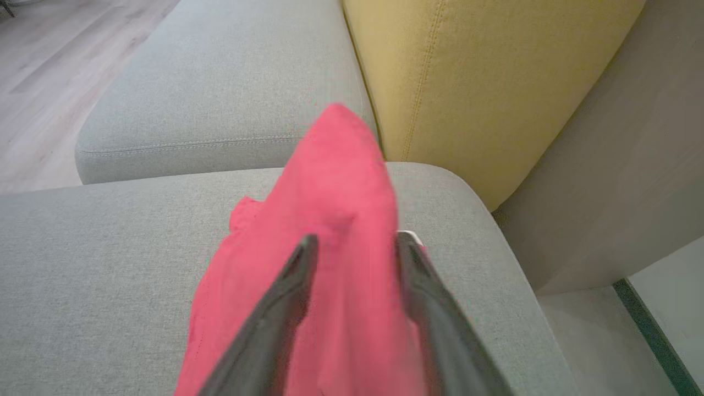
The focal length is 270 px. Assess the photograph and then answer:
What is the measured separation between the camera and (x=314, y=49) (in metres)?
0.612

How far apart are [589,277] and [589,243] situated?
19.5 cm

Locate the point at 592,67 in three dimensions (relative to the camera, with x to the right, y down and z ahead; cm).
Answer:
(34.2, -21.6, 36.8)

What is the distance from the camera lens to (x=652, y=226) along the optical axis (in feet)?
1.384

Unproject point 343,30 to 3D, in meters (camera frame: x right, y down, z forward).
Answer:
(-0.024, -0.514, 0.725)

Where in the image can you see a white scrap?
(419, 241)

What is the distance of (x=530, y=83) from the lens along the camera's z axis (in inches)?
14.81

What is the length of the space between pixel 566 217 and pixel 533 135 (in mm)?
174

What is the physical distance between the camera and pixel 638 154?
368 mm

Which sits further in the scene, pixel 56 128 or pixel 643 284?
pixel 56 128

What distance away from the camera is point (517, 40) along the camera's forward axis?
0.329 metres

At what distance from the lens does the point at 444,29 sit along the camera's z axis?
1.081 feet

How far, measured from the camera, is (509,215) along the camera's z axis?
0.655 metres

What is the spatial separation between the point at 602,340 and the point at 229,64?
1.021 m

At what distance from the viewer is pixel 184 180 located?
35.7 centimetres

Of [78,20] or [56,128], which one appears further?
[78,20]

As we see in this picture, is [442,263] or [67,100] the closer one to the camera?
[442,263]

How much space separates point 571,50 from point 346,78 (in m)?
0.379
